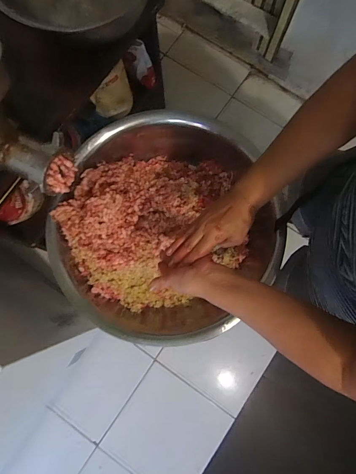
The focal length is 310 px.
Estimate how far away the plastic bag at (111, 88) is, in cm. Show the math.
Opposite edges: (121, 59), (104, 117)
Physical span ≈ 17.7 cm
Span in pixels = sqrt((121 - 104)^2 + (117 - 59)^2) = 60 px
Depth = focal length * physical span / span in pixels = 310 * 17.7 / 60 = 91.5 cm
